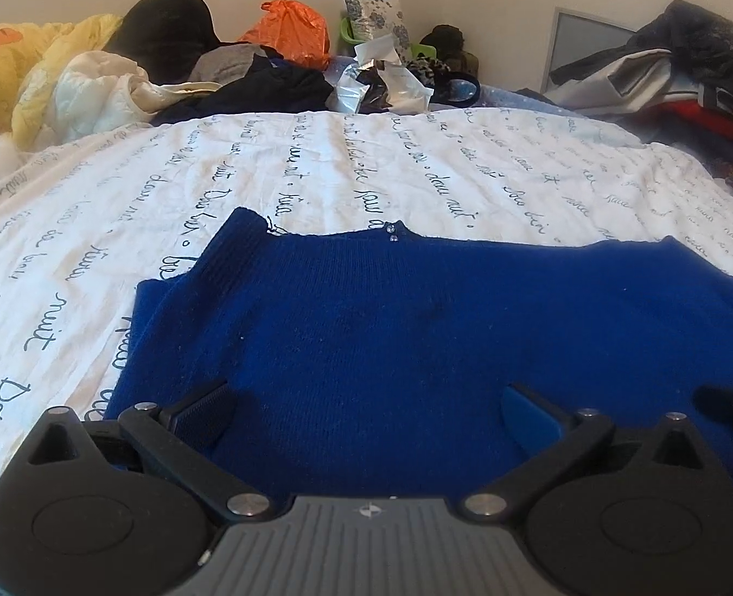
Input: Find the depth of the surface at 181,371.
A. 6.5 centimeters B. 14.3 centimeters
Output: B. 14.3 centimeters
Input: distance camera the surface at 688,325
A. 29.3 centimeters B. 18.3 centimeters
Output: B. 18.3 centimeters
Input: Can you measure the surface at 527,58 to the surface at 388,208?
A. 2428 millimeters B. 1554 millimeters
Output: A. 2428 millimeters
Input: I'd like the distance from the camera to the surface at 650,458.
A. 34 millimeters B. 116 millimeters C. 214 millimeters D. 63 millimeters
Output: D. 63 millimeters
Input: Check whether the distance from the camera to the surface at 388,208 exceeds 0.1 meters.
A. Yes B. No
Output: A. Yes
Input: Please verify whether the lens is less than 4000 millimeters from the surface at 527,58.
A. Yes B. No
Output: A. Yes
